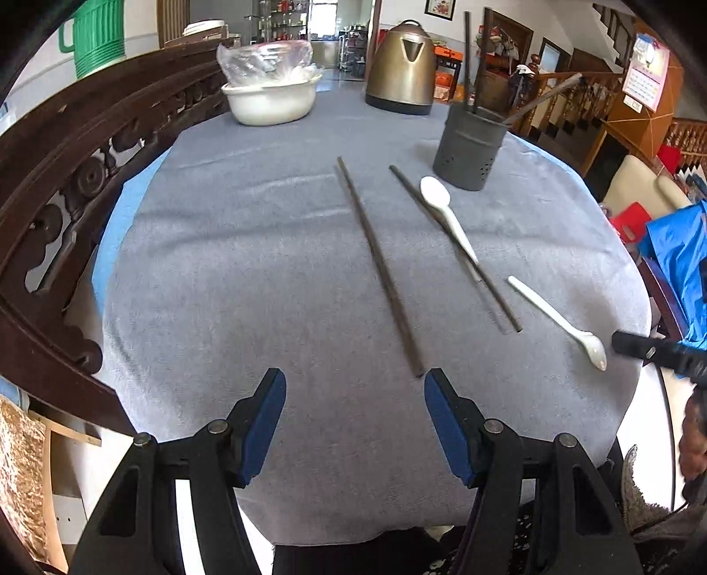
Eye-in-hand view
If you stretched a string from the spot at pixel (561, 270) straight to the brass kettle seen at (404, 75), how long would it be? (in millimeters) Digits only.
440
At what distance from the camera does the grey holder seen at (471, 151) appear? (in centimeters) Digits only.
23.6
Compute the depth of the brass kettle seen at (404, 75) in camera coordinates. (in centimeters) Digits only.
37.6
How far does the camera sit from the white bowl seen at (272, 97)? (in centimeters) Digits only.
31.1
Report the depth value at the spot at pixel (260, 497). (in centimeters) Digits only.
12.0
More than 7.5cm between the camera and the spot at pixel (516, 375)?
yes
